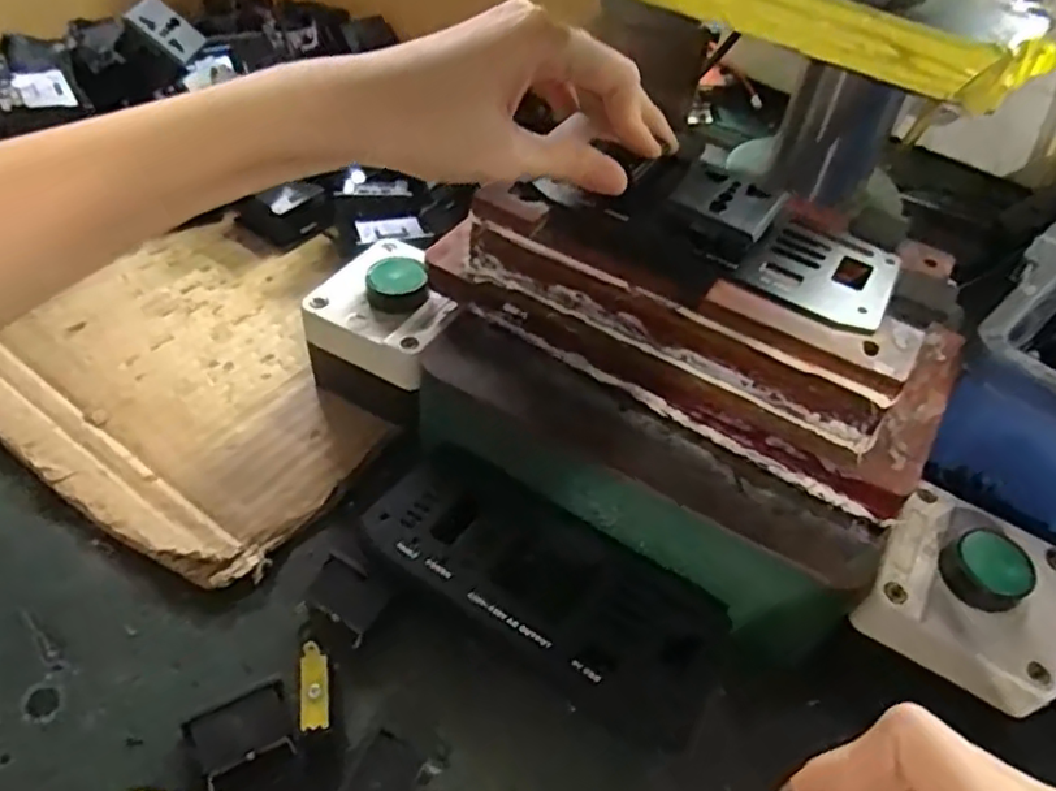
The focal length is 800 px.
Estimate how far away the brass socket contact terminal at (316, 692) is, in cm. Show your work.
Endpoints: (314, 641), (313, 731)
Physical span ≈ 3.2 cm
Span in pixels = √((314 - 313)² + (731 - 641)²) = 90 px
Distance from the camera = focal length × physical span / span in pixels = 800 × 3.2 / 90 = 28.4 cm
